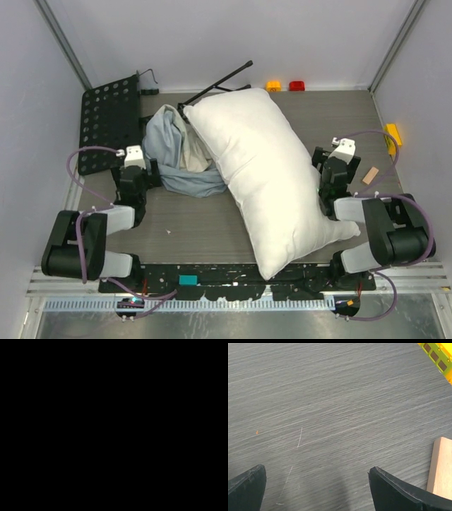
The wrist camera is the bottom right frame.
Tool tip moves 100 millimeters along its heading. Still short of the yellow brick at [449, 356] afterwards?
Yes
How far to the side of the end effector does the yellow brick at [449, 356] lie (mm)?
202 to the right
The wooden block at [445, 467] within 87 millimeters of the fingers' ends?
No
